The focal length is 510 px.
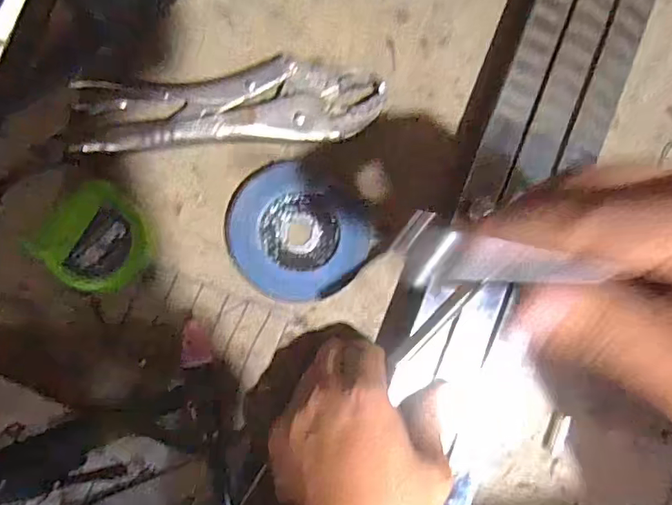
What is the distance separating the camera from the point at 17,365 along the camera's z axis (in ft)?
1.143

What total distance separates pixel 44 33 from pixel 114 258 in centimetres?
16.2

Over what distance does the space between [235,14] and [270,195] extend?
132mm

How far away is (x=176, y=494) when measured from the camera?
0.351 m

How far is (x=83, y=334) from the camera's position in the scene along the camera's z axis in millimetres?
353

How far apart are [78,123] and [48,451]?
22.4 cm

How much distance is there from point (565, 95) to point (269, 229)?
0.222 m

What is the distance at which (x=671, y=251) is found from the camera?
0.163 m

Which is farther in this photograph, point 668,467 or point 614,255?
point 668,467

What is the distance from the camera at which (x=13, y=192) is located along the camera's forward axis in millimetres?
350

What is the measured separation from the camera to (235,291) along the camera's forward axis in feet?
1.191

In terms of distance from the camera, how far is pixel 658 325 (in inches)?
6.61

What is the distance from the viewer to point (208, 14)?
1.186ft

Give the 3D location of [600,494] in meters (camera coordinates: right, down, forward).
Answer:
(0.194, 0.178, 0.376)

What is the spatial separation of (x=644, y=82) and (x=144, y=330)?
412 mm

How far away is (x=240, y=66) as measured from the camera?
36.4 cm

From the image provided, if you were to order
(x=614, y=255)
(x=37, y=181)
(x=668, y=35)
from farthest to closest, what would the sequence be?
(x=668, y=35), (x=37, y=181), (x=614, y=255)

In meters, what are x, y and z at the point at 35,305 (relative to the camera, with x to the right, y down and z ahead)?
(-0.205, 0.036, 0.350)

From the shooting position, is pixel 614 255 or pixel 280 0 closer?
pixel 614 255

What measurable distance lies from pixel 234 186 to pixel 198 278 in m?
0.069

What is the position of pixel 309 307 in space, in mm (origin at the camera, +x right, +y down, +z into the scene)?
(-19, 39, 364)

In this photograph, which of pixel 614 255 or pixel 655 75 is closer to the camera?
pixel 614 255

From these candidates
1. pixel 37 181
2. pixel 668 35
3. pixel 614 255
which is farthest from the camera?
pixel 668 35
